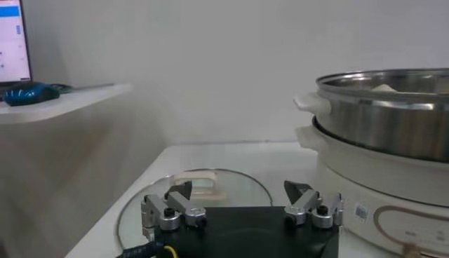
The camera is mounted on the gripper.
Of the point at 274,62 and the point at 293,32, the point at 274,62 is lower.
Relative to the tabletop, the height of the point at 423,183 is 5.1 inches.
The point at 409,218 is 3.1 inches above the tabletop.
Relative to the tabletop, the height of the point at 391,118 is 7.8 inches.
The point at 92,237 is 0.0 inches above the tabletop.
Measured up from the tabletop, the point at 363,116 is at 7.6 inches.
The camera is 11.0 inches above the tabletop.
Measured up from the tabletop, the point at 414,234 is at 2.4 inches.
